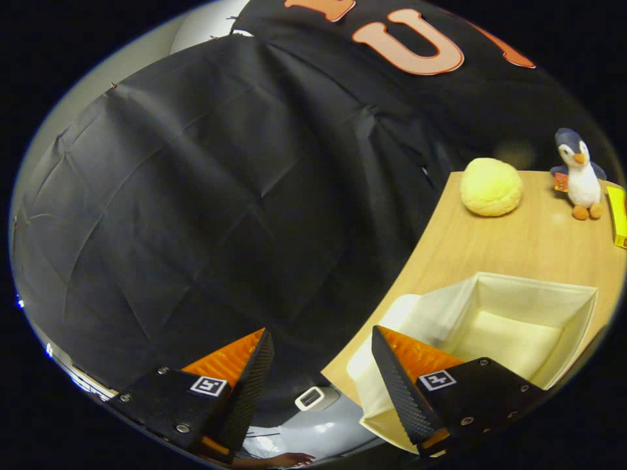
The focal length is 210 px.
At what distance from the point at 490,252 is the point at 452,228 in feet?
0.484

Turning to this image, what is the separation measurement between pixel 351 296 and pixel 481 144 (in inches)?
34.36

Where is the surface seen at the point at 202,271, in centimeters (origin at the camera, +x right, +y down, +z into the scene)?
(-35.7, 12.9, 61.1)

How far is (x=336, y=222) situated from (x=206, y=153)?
0.534 metres

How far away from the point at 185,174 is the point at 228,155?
0.155 m

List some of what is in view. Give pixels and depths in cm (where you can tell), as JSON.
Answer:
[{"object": "wooden table", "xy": [483, 249], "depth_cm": 37.8}, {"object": "yellow flat box", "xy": [618, 217]}, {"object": "small penguin toy", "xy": [580, 175]}, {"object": "cream fabric storage box", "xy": [575, 307]}, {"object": "yellow round plush", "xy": [491, 186], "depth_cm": 35.1}]

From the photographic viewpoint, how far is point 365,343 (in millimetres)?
423

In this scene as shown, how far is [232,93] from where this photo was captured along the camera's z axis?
57.5cm

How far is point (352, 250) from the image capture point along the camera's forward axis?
816 millimetres

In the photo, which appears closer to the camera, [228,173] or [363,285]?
[228,173]

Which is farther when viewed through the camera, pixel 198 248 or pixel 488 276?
pixel 198 248

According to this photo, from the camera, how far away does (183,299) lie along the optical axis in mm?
581

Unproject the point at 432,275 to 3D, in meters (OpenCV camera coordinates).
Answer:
(0.284, 0.110, 0.450)

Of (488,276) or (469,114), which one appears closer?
(488,276)

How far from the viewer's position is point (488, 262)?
34.7 centimetres

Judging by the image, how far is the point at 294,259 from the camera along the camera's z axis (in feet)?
2.408

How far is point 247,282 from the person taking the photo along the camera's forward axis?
67.7cm

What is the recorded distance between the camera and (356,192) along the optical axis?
0.790m
